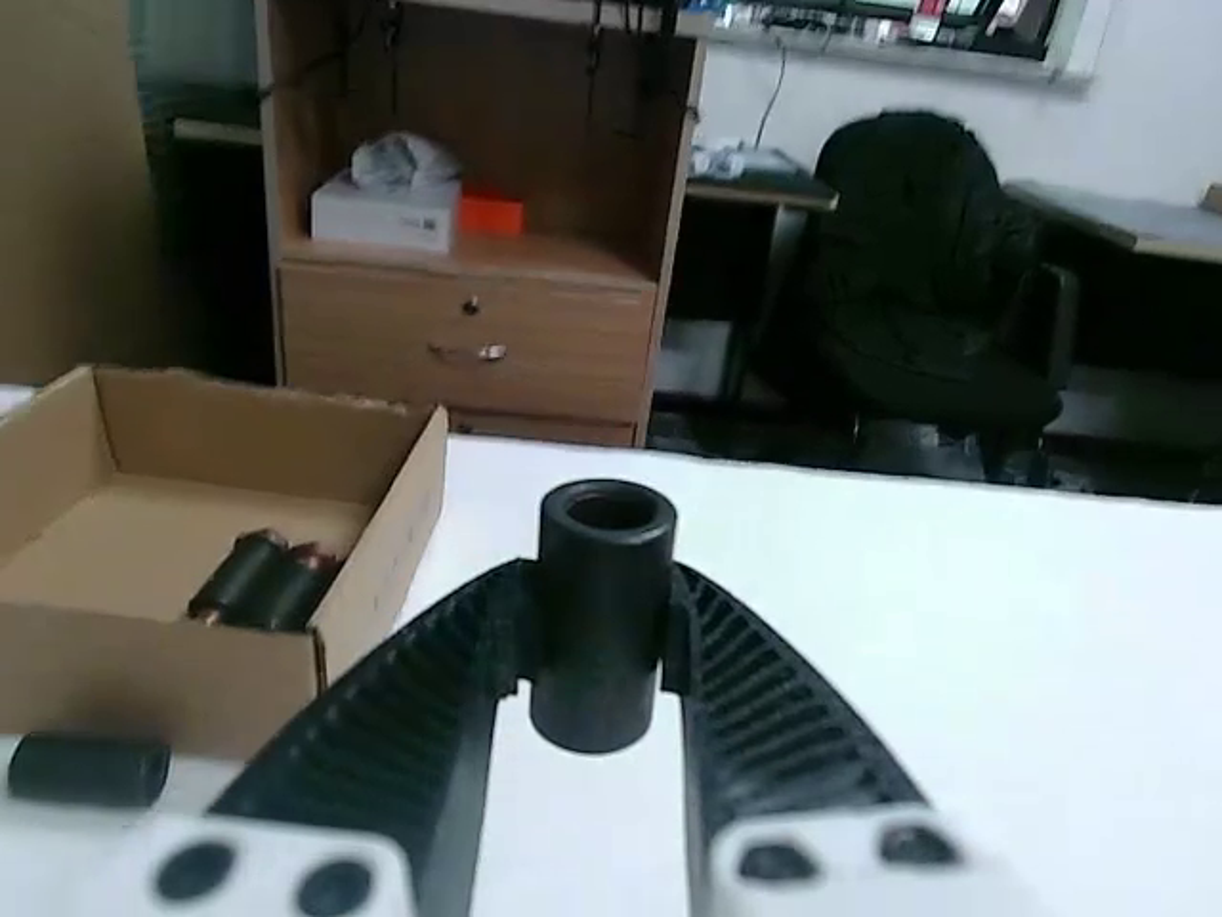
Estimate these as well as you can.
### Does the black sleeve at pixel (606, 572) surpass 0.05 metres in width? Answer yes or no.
no

